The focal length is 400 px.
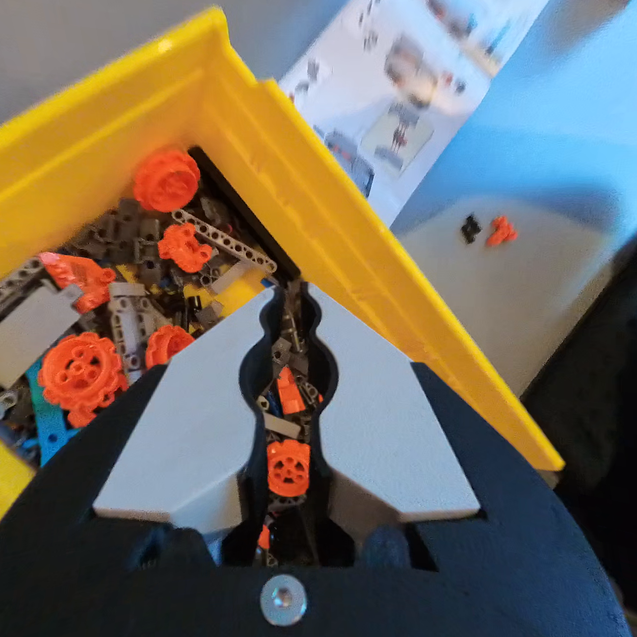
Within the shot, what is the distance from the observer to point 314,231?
0.720 feet

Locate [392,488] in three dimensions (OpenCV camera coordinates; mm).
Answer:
(12, 29, 68)

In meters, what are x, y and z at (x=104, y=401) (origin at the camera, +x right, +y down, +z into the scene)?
(-0.119, 0.046, 0.209)

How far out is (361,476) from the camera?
0.069 m

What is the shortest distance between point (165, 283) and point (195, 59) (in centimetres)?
11.9

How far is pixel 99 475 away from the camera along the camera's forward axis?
2.65 inches

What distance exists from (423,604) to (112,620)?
0.039 m

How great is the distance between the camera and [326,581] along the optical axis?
5.2 centimetres

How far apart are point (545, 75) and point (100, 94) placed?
1.287 ft

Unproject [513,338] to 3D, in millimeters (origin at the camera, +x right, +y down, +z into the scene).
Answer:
(163, 17, 346)

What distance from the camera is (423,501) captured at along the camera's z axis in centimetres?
6.6

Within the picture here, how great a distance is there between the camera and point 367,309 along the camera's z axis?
237mm

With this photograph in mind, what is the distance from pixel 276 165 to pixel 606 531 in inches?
17.01

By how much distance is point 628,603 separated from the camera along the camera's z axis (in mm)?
370

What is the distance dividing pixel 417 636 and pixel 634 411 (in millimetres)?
415

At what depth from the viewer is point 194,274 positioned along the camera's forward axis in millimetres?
238

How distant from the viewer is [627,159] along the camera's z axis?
41.1 centimetres
